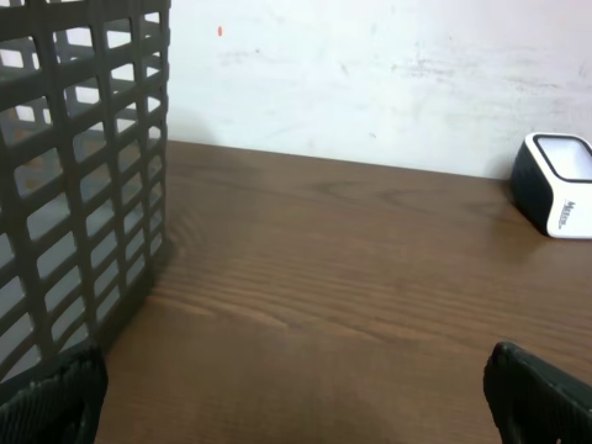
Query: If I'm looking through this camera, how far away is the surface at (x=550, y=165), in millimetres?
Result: 467
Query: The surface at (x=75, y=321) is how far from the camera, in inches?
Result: 8.9
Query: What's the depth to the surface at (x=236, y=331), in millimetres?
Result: 315
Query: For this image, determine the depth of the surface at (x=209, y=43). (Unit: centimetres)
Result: 56.3
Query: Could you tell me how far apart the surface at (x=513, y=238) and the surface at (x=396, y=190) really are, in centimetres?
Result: 15.4
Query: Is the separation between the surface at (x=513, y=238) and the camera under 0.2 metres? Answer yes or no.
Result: no
